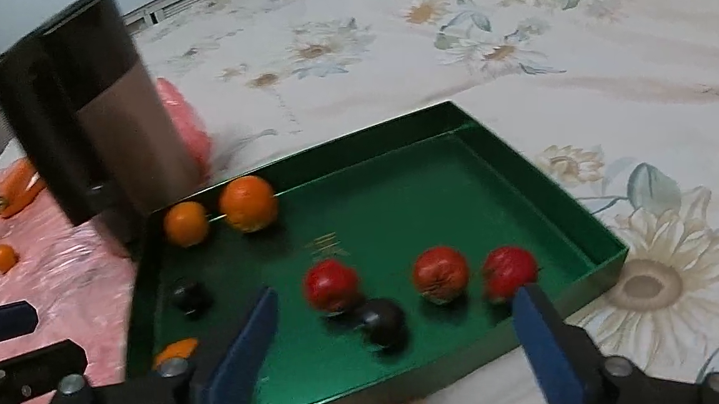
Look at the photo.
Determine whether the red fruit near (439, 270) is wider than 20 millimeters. yes
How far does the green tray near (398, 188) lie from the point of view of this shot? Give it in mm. Around 309 millimeters.
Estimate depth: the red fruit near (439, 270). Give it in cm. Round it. I'd estimate 20 centimeters.
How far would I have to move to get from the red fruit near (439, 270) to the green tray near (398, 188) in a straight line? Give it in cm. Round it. They're about 12 centimeters apart.
